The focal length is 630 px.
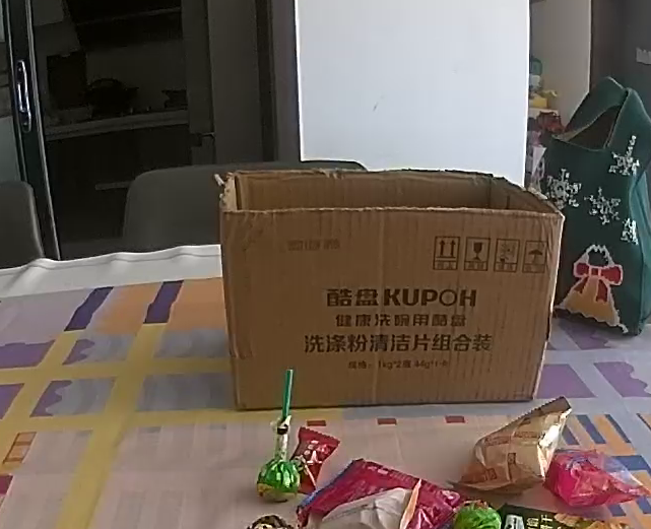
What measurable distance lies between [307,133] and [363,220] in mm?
1245

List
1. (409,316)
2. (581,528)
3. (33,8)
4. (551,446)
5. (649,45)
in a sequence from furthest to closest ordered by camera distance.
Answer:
(649,45), (33,8), (409,316), (551,446), (581,528)

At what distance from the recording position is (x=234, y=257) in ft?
1.341

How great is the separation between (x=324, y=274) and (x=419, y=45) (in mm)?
1308

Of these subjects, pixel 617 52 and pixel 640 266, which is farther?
pixel 617 52

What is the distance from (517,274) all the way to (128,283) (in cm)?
50.0

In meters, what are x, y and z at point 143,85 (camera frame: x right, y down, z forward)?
(-1.063, -1.141, 3.623)

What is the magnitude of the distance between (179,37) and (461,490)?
12.055ft

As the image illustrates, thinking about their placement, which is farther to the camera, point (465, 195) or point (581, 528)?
point (465, 195)

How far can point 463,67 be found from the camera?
62.22 inches

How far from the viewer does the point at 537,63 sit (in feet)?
13.698

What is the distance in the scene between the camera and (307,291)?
420 millimetres

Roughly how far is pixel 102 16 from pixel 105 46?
19.5 cm

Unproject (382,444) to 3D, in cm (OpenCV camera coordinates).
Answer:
(3.9, 12.0, 40.8)

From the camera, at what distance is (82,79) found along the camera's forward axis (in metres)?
3.602

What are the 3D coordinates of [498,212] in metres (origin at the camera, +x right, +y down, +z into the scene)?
(0.114, -0.038, 0.409)

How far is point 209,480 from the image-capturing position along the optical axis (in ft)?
1.207

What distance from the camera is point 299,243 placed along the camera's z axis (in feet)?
1.339

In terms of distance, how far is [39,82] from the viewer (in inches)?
64.85

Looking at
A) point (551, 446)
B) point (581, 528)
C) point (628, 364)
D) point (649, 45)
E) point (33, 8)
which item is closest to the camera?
point (581, 528)

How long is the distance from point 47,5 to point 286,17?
2.654 m

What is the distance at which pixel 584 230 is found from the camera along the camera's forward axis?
0.582 metres

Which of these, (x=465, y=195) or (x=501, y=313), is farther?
(x=465, y=195)
